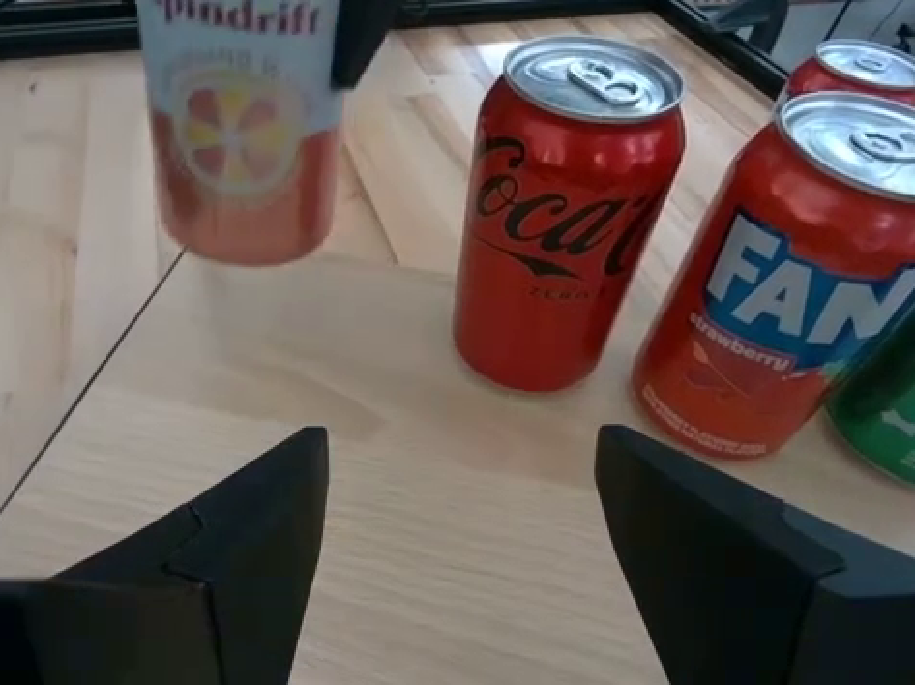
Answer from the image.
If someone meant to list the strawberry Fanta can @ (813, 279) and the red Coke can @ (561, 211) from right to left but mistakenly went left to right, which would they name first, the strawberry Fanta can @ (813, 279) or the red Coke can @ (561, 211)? the red Coke can
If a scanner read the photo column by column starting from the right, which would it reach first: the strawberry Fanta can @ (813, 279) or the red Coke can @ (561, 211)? the strawberry Fanta can
